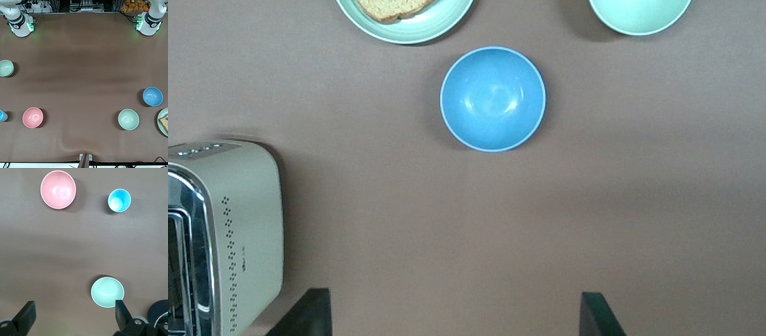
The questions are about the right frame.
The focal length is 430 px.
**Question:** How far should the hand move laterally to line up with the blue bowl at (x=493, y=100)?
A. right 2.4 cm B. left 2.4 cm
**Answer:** A.

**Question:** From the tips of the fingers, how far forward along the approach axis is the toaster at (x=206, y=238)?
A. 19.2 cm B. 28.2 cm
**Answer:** B.

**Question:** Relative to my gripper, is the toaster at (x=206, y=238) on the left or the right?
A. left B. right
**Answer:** A.

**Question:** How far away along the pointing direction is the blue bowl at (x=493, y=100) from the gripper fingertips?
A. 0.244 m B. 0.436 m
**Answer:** B.

